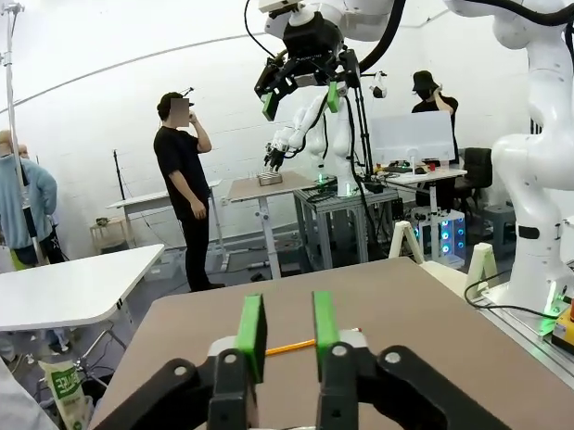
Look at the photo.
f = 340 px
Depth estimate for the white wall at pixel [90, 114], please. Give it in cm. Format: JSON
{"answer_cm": 367}
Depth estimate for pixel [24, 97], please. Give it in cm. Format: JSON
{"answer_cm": 347}
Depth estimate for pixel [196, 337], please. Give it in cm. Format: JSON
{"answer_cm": 55}
